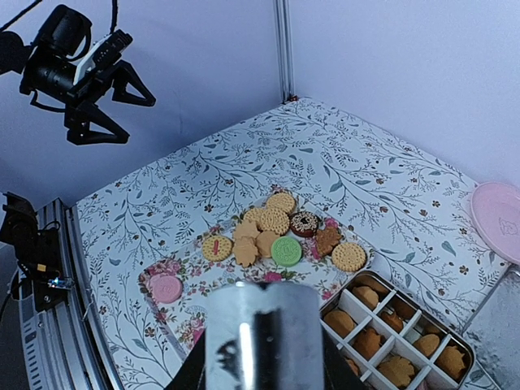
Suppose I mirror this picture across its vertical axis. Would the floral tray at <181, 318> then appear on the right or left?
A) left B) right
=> B)
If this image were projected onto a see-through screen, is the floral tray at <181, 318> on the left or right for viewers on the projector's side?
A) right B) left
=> B)
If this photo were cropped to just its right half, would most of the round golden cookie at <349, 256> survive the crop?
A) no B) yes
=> B)
